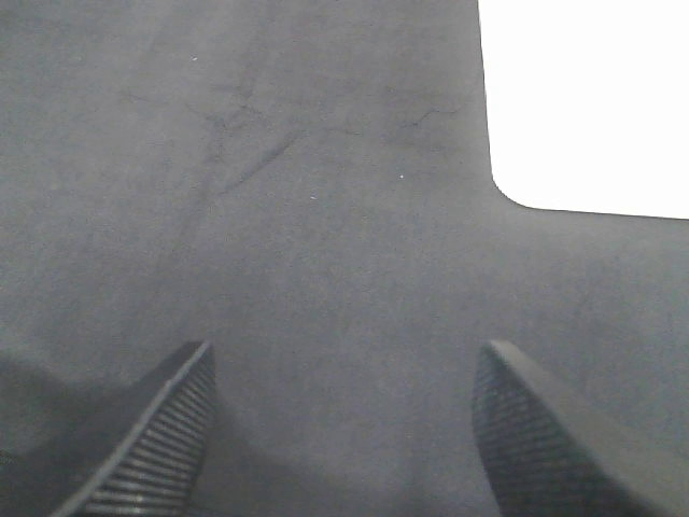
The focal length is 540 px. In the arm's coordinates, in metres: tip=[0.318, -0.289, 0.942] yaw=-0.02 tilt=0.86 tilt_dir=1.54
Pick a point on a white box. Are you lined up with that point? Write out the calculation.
White box: pixel (588, 96)
Going straight down, the gripper lands at: (329, 473)
Offset right in the picture ≈ 0.220 m
Offset up in the picture ≈ 0.302 m
Picture right, in the arm's axes = (cos(yaw), sin(yaw)) = (cos(-0.02), sin(-0.02)) = (1.000, -0.020)
Picture up, in the arm's axes = (-sin(yaw), cos(yaw)) = (0.020, 1.000)
Move = offset right · picture right + offset up · picture up = 0.220 · (1.000, -0.020) + 0.302 · (0.020, 1.000) = (0.226, 0.298) m
Goal = tip + move = (0.318, -0.289) + (0.226, 0.298) = (0.544, 0.009) m
Length of the move = √(0.226² + 0.298²) = 0.374 m
Lined up (within 0.02 m)? 0.374 ≥ 0.02, so no
